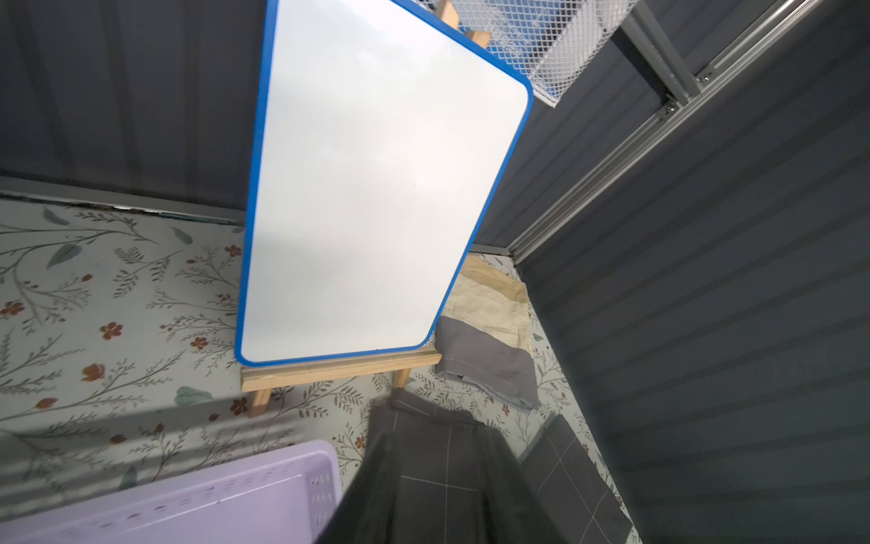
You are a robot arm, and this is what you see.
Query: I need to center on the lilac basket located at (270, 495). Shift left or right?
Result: Left
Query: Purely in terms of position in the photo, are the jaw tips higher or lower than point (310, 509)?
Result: Higher
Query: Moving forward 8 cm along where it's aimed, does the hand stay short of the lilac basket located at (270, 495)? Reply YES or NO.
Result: YES
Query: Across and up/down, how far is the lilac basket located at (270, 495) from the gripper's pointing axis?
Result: Left 16.5 cm, down 24.0 cm
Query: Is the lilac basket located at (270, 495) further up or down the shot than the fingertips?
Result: Down
